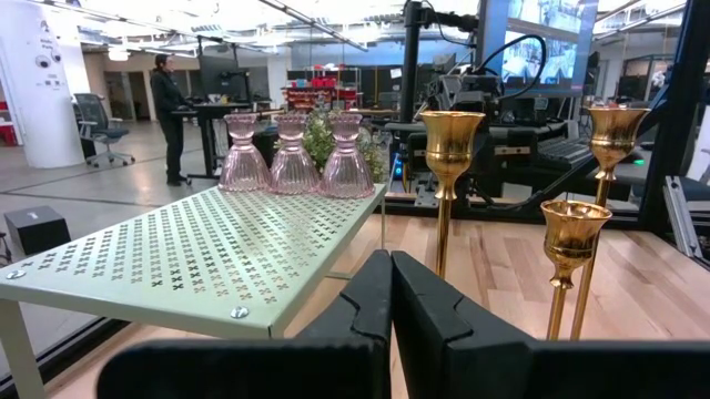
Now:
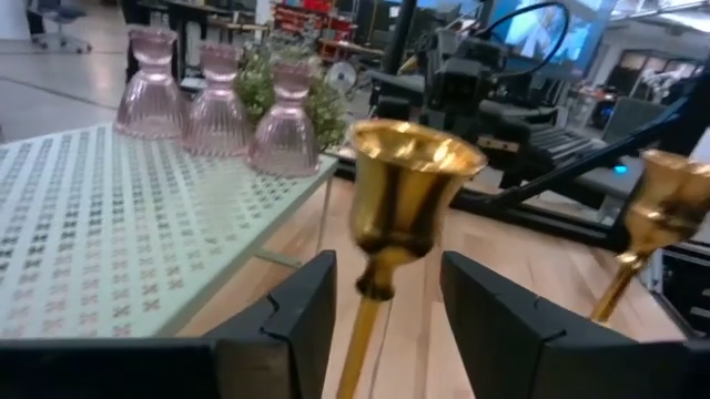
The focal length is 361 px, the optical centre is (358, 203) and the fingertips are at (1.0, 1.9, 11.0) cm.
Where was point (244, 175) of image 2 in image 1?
[320, 204]
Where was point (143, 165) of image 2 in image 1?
[246, 209]
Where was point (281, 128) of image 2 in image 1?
[342, 164]
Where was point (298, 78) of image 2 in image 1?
[350, 125]
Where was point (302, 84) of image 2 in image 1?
[353, 130]
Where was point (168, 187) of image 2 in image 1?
[267, 220]
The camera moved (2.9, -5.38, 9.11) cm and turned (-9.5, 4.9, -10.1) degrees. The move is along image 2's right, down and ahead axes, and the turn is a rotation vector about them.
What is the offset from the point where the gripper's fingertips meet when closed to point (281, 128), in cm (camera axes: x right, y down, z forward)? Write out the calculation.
Same point in image 1: (342, 164)
Lens distortion: small
With the camera's turn undone = (342, 164) rotated by (9.5, -4.9, 10.1) degrees = (323, 96)
Disparity in x = 323 - 281 = 42 px
Pixels from centre = 323 - 358 = -35 px
Depth = (focal length * move right - pixels from centre * move ahead) / disparity = (361 * 2.9 - (-35) * 9.11) / 42 = (1046.9 - (-318.85)) / 42 = 1365.75 / 42 = 32.5 cm
Right of the camera = (x - centre x) * depth / focal length = (281 - 358) * 32.5 / 361 = -6.9 cm
Down from the camera = (y - centre y) * depth / focal length = (128 - 203) * 32.5 / 361 = -6.8 cm
Offset = (right, down, depth) - fingertips = (-6.9, -6.8, 32.5) - (1.0, 1.9, 11.0) = (-7.9, -8.7, 21.5) cm
Would closing now pinch that exact spot? no
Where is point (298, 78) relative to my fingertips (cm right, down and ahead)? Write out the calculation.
Same point in image 1: (350, 125)
Lens distortion: small
With the camera's turn undone = (350, 125) rotated by (9.5, -4.9, 10.1) degrees = (338, 56)
Disparity in x = 338 - 298 = 40 px
Pixels from centre = 338 - 358 = -20 px
Depth = (focal length * move right - pixels from centre * move ahead) / disparity = (361 * 2.9 - (-20) * 9.11) / 40 = (1046.9 - (-182.2)) / 40 = 1229.1 / 40 = 30.7 cm
Right of the camera = (x - centre x) * depth / focal length = (298 - 358) * 30.7 / 361 = -5.1 cm
Down from the camera = (y - centre y) * depth / focal length = (78 - 203) * 30.7 / 361 = -10.6 cm
Offset = (right, down, depth) - fingertips = (-5.1, -10.6, 30.7) - (1.0, 1.9, 11.0) = (-6.1, -12.5, 19.7) cm
Would closing now pinch that exact spot? no
